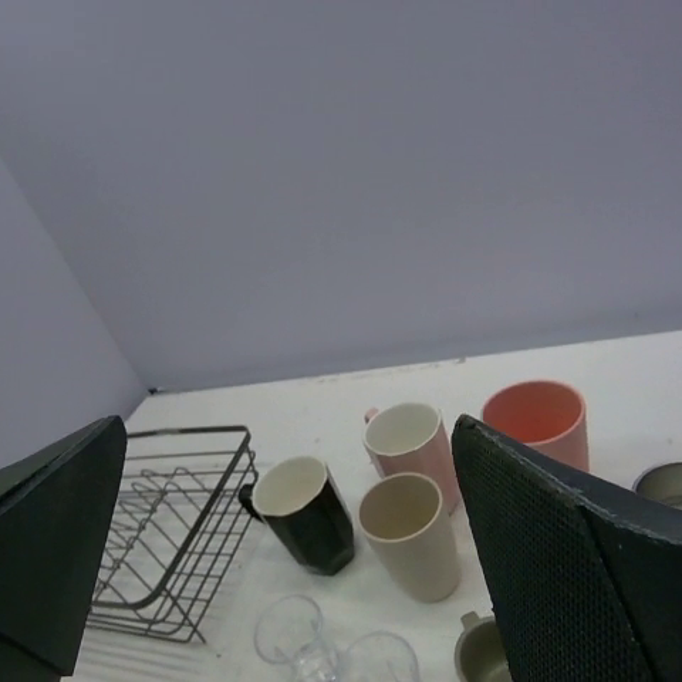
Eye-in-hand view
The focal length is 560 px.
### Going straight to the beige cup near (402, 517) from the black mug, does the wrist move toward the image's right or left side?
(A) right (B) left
A

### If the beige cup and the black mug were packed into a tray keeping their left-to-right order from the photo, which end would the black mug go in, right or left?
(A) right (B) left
B

